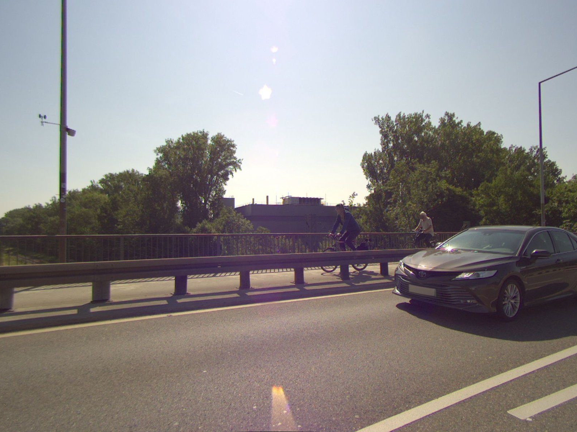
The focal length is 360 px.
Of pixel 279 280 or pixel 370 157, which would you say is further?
pixel 370 157

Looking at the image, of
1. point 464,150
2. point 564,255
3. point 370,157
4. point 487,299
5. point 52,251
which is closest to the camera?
point 487,299

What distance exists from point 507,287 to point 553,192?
153ft

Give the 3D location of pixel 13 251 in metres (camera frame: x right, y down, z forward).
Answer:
(-5.85, 0.72, 7.37)

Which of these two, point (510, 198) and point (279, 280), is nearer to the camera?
point (279, 280)

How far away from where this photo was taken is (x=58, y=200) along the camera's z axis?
7995 mm

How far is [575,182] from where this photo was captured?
3776 centimetres

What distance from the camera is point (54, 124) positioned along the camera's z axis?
803cm

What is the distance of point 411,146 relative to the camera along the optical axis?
71298mm

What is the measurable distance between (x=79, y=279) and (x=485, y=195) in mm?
54544

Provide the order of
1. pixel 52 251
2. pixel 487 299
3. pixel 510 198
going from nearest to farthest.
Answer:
pixel 487 299, pixel 52 251, pixel 510 198

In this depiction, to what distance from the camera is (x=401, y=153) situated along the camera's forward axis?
7825cm

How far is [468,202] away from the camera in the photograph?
53.4 m

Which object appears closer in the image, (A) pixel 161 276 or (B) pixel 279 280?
(A) pixel 161 276

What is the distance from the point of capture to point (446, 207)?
168ft

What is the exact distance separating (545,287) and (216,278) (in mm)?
6602

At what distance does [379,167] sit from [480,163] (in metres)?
19.0

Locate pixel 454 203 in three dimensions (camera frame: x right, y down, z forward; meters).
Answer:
(24.17, -1.80, 52.61)

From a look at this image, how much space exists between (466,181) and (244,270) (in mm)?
65049

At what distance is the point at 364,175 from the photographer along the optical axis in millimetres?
80034

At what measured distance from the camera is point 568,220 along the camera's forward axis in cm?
3755

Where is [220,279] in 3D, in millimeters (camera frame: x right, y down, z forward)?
(-1607, 1458, 8366)

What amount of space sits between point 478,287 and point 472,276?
237 millimetres
